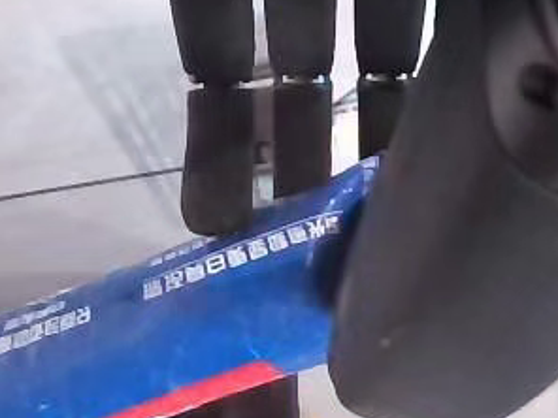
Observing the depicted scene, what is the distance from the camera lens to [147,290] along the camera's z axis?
0.438 feet

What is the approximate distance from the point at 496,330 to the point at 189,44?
9.9 cm

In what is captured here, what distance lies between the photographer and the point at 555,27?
45mm

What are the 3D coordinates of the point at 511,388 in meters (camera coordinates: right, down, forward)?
(0.030, 0.024, 0.073)

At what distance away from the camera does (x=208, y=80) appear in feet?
0.461

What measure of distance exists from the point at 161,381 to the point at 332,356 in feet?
0.154

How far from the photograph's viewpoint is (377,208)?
7.2cm

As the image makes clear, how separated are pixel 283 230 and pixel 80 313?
0.049 m

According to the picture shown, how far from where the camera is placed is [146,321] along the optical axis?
5.14 inches

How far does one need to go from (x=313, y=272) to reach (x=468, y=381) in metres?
0.047

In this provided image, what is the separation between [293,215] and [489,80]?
0.265 ft

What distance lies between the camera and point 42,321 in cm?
14.0

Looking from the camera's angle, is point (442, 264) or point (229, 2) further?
point (229, 2)

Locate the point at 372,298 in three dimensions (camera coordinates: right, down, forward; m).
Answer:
(0.013, 0.012, 0.078)

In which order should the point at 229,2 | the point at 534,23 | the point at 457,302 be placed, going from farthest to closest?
the point at 229,2
the point at 457,302
the point at 534,23

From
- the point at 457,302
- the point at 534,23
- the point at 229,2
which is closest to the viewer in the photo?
the point at 534,23

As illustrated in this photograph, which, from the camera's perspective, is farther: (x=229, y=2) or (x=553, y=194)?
(x=229, y=2)

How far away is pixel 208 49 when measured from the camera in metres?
0.135

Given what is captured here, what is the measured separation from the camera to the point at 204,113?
138 millimetres

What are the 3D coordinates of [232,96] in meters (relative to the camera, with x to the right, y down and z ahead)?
(-0.011, -0.028, 0.139)

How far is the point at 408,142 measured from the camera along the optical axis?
0.208 ft

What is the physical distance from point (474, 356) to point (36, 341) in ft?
0.332

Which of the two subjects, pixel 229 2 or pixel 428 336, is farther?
pixel 229 2
